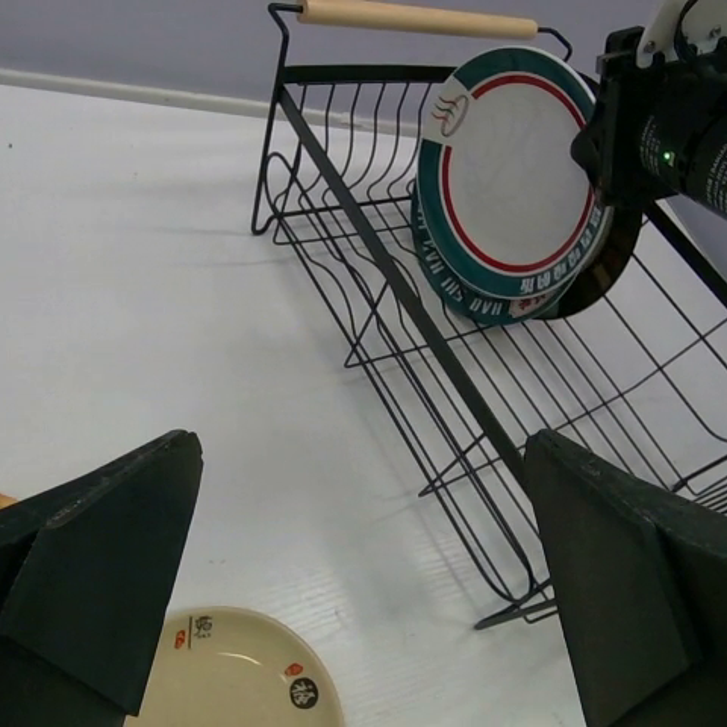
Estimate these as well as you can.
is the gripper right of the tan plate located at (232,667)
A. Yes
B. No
A
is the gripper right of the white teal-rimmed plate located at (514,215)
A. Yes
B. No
B
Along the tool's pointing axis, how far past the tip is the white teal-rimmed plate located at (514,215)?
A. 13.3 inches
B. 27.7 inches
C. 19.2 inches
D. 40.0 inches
A
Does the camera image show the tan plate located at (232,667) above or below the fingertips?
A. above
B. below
B
